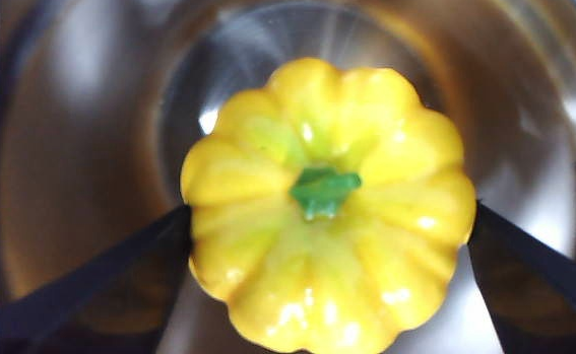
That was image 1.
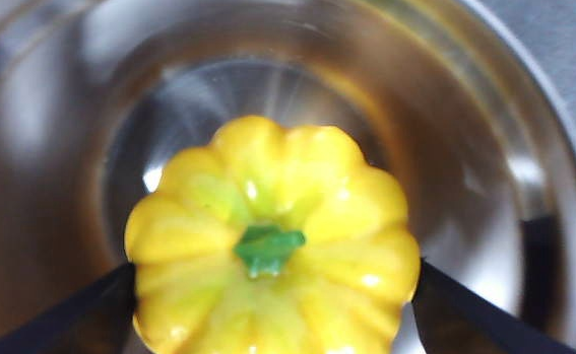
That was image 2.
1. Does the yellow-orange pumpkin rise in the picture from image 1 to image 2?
no
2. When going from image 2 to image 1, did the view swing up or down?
down
